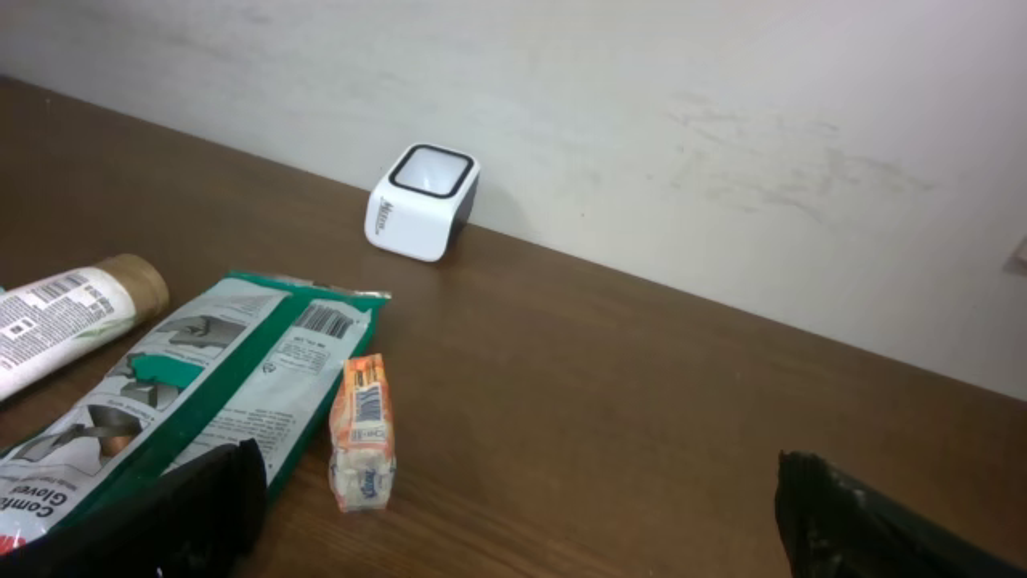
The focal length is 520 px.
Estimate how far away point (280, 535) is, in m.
0.258
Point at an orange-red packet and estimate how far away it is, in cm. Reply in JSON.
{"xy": [361, 468], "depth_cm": 26.0}
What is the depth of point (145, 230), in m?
0.485
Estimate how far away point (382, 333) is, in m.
0.426
